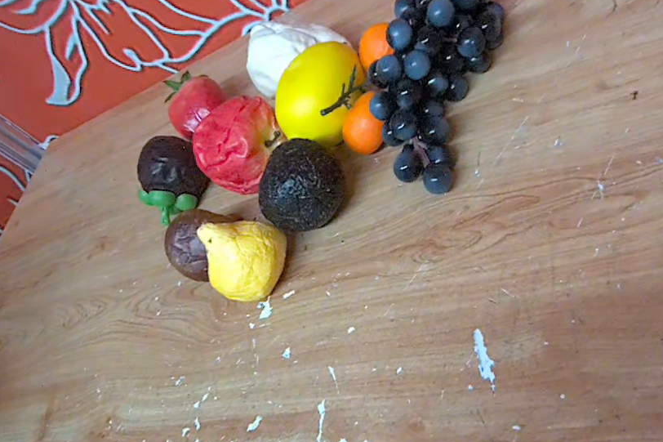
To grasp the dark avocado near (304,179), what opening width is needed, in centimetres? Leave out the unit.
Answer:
5.5
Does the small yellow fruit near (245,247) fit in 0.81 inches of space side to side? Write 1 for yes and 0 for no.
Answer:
0
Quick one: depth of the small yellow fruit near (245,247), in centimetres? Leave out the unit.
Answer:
36.9
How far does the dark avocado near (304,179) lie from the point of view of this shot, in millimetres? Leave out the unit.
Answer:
358
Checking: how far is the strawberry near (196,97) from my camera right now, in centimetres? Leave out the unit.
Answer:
52.6
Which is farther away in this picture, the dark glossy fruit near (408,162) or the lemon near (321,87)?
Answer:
lemon
